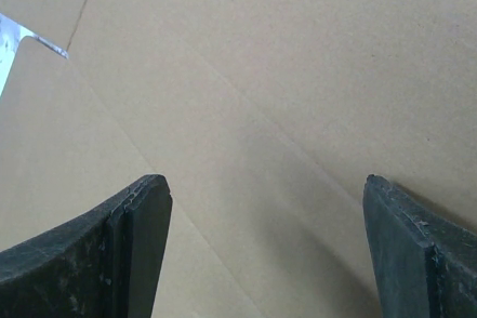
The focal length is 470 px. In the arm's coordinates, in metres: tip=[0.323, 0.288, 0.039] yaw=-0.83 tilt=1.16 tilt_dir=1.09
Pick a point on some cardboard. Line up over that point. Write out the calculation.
Cardboard: pixel (354, 23)
Where the gripper would land: (312, 187)
Offset right in the image: about 0.021 m
Offset up in the image: about 0.055 m
Image right, in the arm's axes = (cos(yaw), sin(yaw)) = (cos(-0.83), sin(-0.83)) = (0.675, -0.738)
Image up, in the arm's axes = (-sin(yaw), cos(yaw)) = (0.738, 0.675)
Move = offset right * image right + offset up * image up = 0.021 * (0.675, -0.738) + 0.055 * (0.738, 0.675) = (0.055, 0.022) m
Target = tip + move = (0.323, 0.288) + (0.055, 0.022) = (0.378, 0.310) m
Length of the move = sqrt(0.055^2 + 0.022^2) = 0.059 m
Lined up before moving (within 0.02 m)? 0.059 >= 0.02, so no
